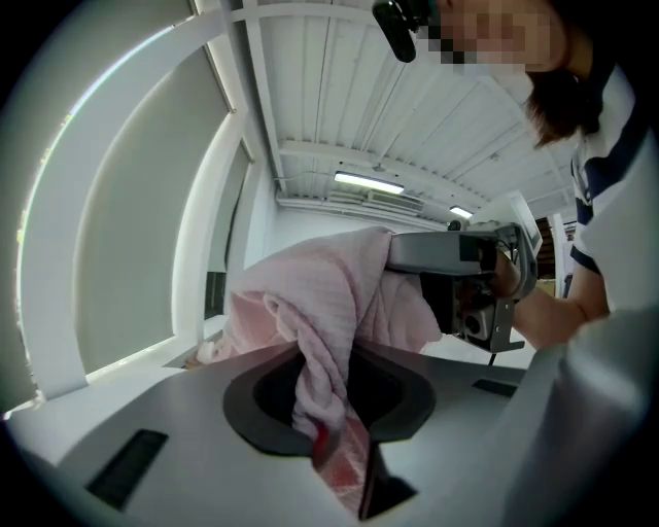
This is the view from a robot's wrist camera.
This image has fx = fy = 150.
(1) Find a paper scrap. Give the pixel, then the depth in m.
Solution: paper scrap not found
